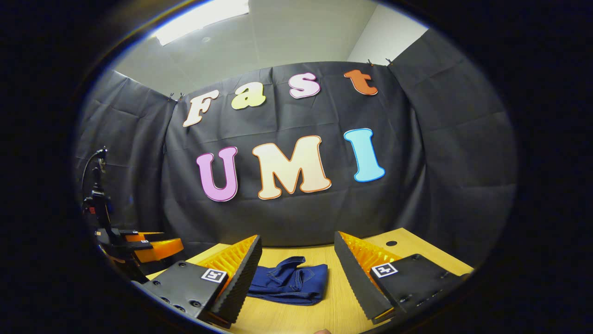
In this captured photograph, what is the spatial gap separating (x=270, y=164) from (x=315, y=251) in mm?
547

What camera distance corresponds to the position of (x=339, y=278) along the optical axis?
14.89 inches

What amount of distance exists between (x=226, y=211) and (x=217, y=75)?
4.495ft

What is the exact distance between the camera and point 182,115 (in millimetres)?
779

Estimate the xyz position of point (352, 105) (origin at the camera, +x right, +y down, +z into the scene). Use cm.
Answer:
(33.0, -43.7, 75.5)

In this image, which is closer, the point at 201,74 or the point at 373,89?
the point at 373,89

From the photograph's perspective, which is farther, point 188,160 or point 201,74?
point 201,74

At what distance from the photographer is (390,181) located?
660mm

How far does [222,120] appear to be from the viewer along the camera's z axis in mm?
776

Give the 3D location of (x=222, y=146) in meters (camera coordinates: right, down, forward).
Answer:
(-0.425, -0.153, 0.757)

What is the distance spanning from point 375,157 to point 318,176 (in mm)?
324

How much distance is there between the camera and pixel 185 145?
0.763 metres

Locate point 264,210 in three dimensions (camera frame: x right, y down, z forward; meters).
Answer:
(-0.163, 0.229, 0.705)

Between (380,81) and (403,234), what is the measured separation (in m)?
1.140

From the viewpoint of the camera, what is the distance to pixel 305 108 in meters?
0.772

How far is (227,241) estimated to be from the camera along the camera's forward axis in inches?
29.02

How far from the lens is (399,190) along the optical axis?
2.152ft

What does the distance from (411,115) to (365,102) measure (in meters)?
0.343

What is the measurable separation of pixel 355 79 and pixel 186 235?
1.725 metres

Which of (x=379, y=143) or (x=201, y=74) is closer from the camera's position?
(x=379, y=143)

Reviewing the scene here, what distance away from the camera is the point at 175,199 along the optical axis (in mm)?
738
